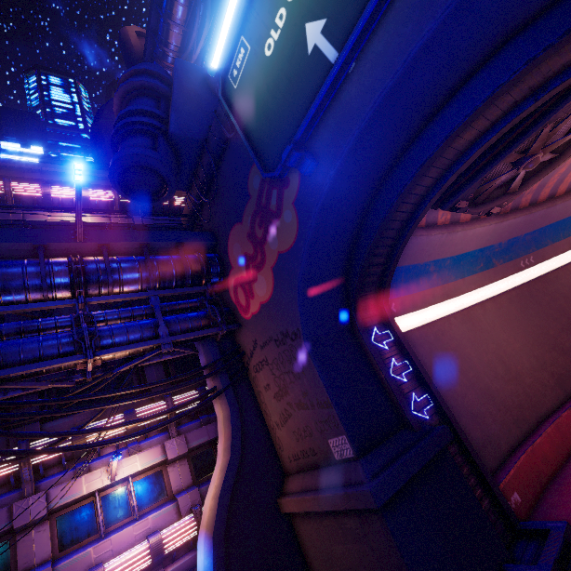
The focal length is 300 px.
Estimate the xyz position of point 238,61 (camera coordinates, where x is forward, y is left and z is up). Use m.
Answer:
(10.73, 1.69, 8.08)

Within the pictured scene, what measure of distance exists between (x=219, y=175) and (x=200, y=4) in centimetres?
2540

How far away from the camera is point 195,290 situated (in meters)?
13.6

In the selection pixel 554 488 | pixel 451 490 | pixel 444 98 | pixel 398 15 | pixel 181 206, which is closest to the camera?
pixel 398 15

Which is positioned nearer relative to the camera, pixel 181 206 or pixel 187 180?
pixel 187 180

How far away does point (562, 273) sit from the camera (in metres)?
20.4

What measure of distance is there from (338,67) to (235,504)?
13.9 meters

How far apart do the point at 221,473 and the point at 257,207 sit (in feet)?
33.1

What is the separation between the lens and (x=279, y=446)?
1220 cm

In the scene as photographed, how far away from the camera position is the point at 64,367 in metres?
10.3

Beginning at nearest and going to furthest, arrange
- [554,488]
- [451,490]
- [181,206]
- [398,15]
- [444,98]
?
1. [398,15]
2. [444,98]
3. [451,490]
4. [554,488]
5. [181,206]

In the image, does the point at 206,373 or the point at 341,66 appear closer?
the point at 341,66

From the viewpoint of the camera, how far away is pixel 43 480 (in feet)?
36.6

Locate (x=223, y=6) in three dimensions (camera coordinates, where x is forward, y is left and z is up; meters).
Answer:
(15.01, 3.12, 14.08)

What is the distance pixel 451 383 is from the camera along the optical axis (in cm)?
1370

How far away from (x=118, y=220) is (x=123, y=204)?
1494mm

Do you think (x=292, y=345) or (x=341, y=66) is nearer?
(x=341, y=66)

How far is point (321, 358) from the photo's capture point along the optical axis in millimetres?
10320

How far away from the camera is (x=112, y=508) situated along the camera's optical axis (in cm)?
1187

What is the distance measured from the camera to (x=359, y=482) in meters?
8.41

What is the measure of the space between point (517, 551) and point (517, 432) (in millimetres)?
5721

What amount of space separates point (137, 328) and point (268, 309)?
16.9 ft

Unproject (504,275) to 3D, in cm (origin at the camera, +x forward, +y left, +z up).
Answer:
(1907, -1405, 62)
